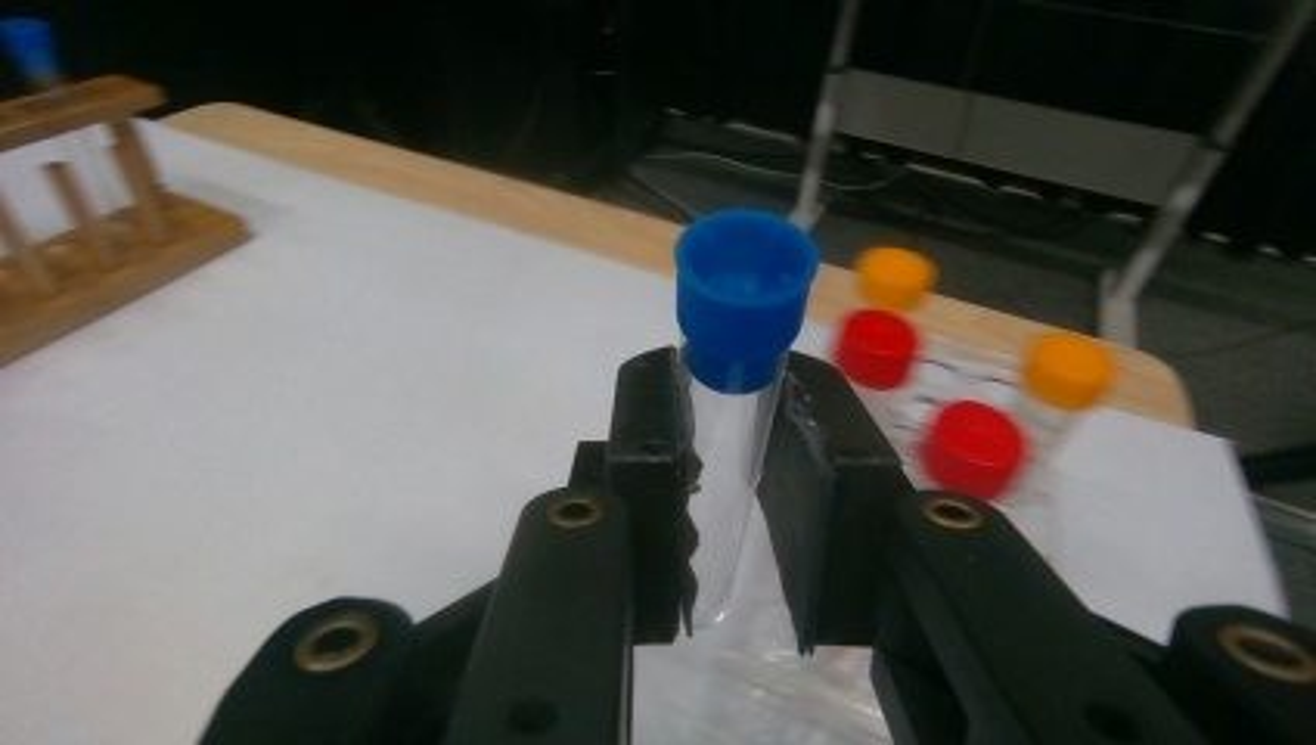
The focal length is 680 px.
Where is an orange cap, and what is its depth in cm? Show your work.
Location: (898, 271)
Edge pixels: (861, 279), (935, 279)
Apparent size = 935 − 861 = 74 px
Physical size ≈ 2.1 cm
Depth = focal length × physical size / apparent size = 680 × 2.1 / 74 = 19.3 cm
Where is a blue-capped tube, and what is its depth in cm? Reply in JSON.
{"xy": [746, 256], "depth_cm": 6.7}
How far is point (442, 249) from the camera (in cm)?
41.6
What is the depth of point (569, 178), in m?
1.69
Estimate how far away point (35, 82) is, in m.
0.34
